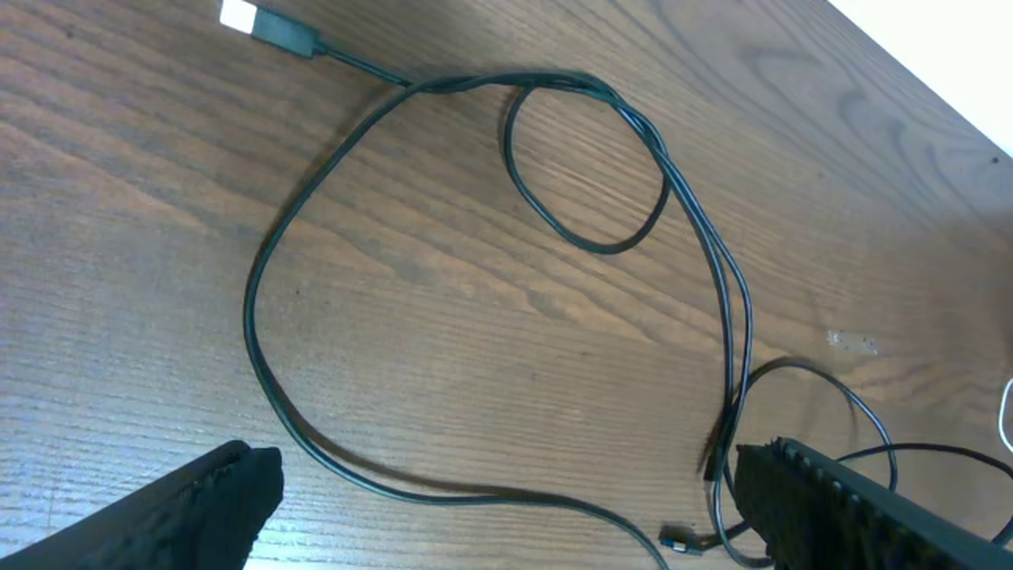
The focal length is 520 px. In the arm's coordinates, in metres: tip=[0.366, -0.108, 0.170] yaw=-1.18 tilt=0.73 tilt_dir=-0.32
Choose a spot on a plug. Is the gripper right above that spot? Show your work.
Plug: pixel (282, 32)
Going straight down, the gripper lands at: (323, 377)
Offset right in the image ≈ -0.026 m
Offset up in the image ≈ 0.163 m
Image right, in the arm's axes = (cos(yaw), sin(yaw)) = (cos(-1.18), sin(-1.18)) = (0.381, -0.925)
Image up, in the arm's axes = (-sin(yaw), cos(yaw)) = (0.925, 0.381)
Move = offset right × image right + offset up × image up = -0.026 × (0.381, -0.925) + 0.163 × (0.925, 0.381) = (0.141, 0.086) m
New position = tip + move = (0.366, -0.108) + (0.141, 0.086) = (0.507, -0.022) m
Length of the move = √(0.141² + 0.086²) = 0.165 m
Lined up (within 0.02 m)? 0.165 ≥ 0.02, so no
